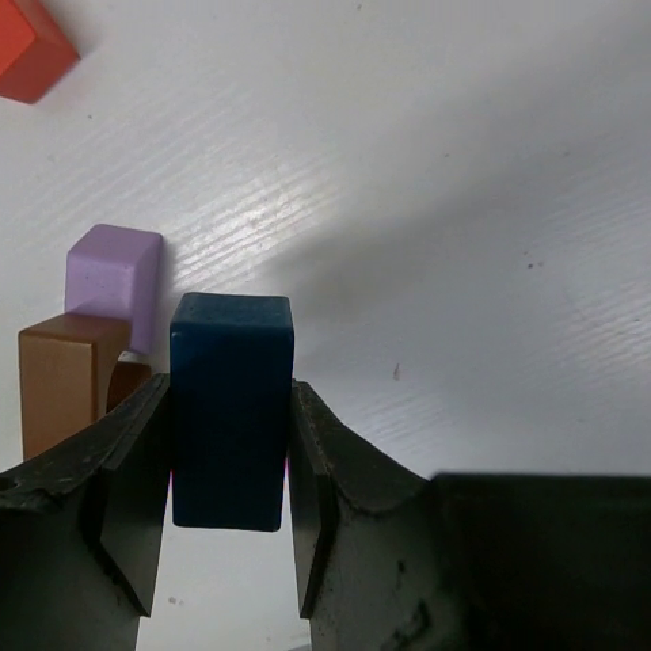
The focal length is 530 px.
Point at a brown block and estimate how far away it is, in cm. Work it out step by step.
Pixel: (68, 353)
Edges: (21, 387), (107, 387)
Size in pixels = 107 − 21 = 86 px
Real size ≈ 3.0 cm
Depth = focal length × real size / size in pixels = 530 × 3.0 / 86 = 18.5 cm
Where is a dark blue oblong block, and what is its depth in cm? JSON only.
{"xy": [231, 342], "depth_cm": 12.5}
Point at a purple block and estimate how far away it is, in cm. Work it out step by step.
Pixel: (113, 263)
Edges: (67, 283), (155, 292)
Size in pixels = √((155 − 67)² + (292 − 283)²) = 88 px
Real size ≈ 3.4 cm
Depth = focal length × real size / size in pixels = 530 × 3.4 / 88 = 20.5 cm
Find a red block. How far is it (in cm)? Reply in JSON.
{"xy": [11, 46], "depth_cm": 18.4}
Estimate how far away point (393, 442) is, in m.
0.223
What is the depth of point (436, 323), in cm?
20.8
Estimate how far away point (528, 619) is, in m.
0.029
